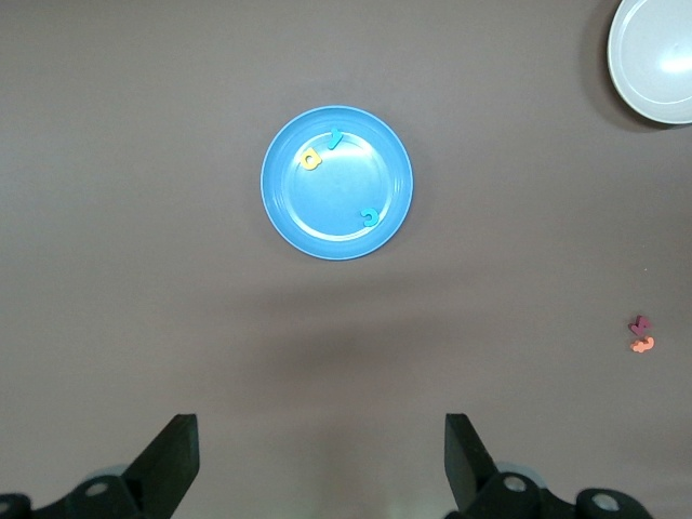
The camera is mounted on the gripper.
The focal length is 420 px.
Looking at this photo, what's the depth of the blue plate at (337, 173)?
55.8 cm.
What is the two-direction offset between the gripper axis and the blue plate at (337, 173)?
Left by 0.6 cm, up by 14.8 cm.
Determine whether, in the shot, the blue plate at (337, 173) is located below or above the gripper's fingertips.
Above.
